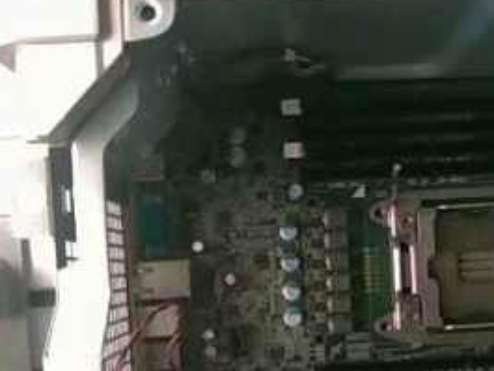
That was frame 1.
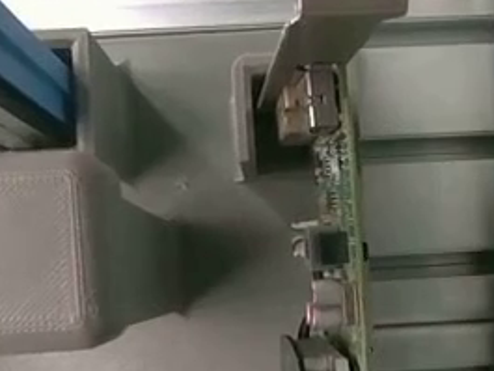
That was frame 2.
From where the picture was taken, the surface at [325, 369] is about 16.6 centimeters away.
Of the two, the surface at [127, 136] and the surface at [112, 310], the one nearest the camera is the surface at [112, 310].
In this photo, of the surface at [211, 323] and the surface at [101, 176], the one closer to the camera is the surface at [101, 176].
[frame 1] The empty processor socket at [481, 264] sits 34.7 centimeters from the camera.
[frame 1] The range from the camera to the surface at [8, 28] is 21.9 centimeters.
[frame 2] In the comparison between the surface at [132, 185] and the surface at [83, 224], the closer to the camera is the surface at [83, 224].
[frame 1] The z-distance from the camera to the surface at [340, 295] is 34.8 centimeters.
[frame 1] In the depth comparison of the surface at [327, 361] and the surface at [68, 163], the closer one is the surface at [68, 163].
